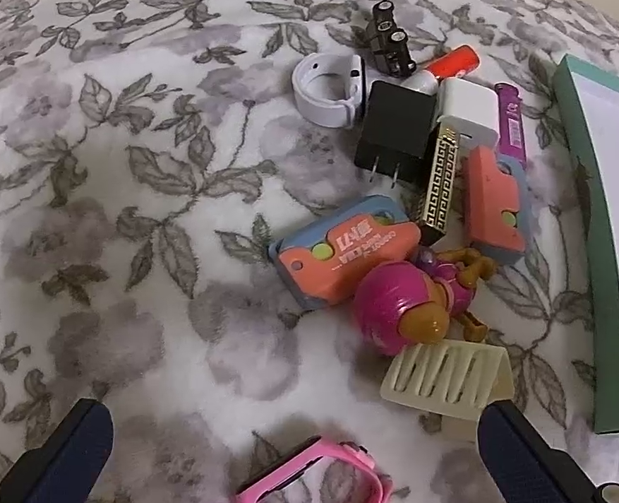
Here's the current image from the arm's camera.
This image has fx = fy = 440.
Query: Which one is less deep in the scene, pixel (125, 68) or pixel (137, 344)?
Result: pixel (137, 344)
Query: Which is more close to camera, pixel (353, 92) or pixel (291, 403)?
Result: pixel (291, 403)
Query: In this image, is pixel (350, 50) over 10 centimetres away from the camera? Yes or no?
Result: Yes.
